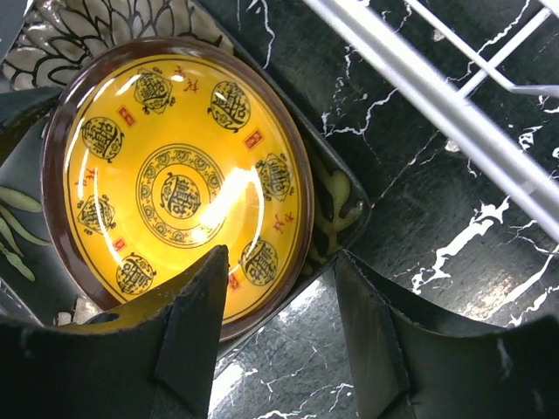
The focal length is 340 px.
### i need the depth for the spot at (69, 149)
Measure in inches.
Somewhere near 7.1 inches.

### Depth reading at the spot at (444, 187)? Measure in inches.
Roughly 6.3 inches.

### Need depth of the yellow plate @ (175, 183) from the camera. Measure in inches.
It's roughly 6.9 inches from the lens.

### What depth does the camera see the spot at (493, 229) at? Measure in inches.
6.2 inches or so.

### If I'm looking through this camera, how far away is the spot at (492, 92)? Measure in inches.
About 5.9 inches from the camera.

